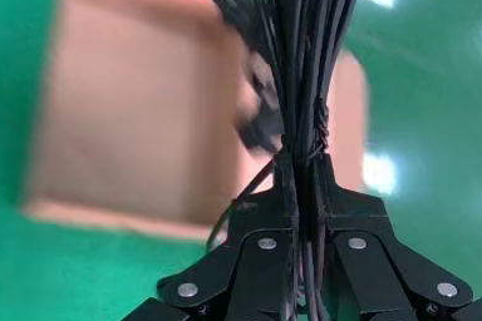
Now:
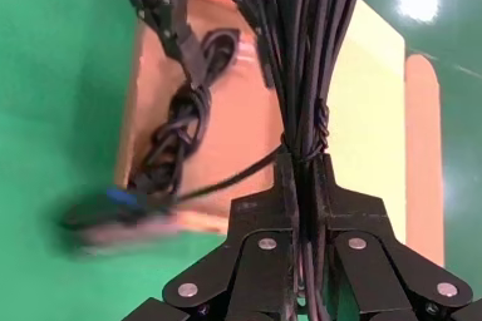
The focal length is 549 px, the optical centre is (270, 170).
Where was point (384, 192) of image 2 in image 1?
hidden
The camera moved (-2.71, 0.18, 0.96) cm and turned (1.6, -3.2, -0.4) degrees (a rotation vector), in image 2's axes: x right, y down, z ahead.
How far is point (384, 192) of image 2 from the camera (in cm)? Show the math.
Same point in image 1: hidden, so can't triangulate
Depth ≈ 62.5 cm
